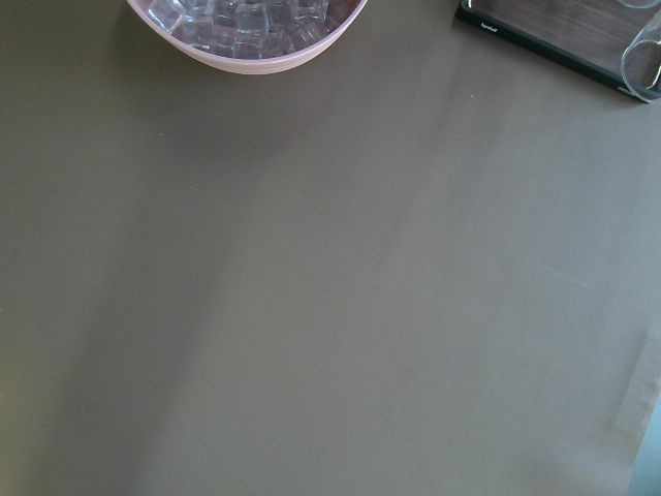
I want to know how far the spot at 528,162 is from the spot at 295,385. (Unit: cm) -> 29.6cm
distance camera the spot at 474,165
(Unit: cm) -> 44.2cm
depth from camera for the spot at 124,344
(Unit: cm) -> 40.9cm
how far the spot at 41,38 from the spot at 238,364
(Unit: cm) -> 32.9cm
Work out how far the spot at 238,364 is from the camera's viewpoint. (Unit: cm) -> 41.8cm
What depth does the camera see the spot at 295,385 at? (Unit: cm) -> 42.2cm
